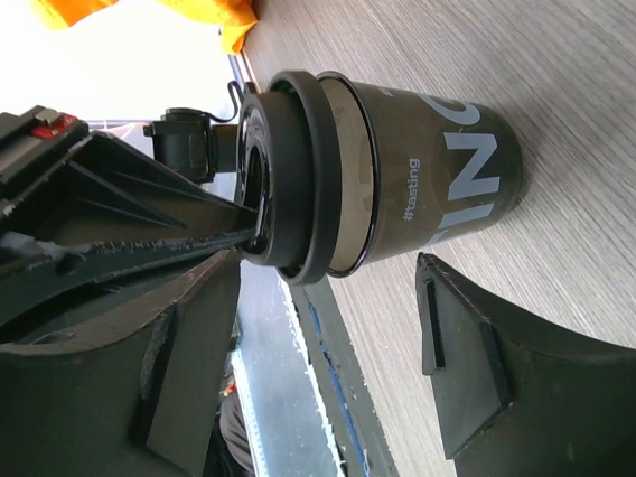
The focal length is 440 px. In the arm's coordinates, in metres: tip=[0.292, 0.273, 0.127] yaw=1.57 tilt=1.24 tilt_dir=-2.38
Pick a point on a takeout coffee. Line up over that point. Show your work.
Takeout coffee: at (421, 180)
Where the gripper would land: (551, 235)
Error right in the picture ≈ -0.005 m
Error up in the picture ≈ 0.026 m
Picture right, in the arm's axes = (cos(yaw), sin(yaw)) = (cos(1.57), sin(1.57)) = (0.001, 1.000)
Picture up, in the arm's axes = (-sin(yaw), cos(yaw)) = (-1.000, 0.001)
Move = error right · picture right + error up · picture up = -0.005 · (0.001, 1.000) + 0.026 · (-1.000, 0.001) = (-0.026, -0.005) m
Target = tip + move = (0.292, 0.273) + (-0.026, -0.005) = (0.266, 0.268) m
Distance to move = √((-0.026)² + (-0.005)²) = 0.026 m
Lined up already (within 0.02 m)? 0.026 ≥ 0.02, so no
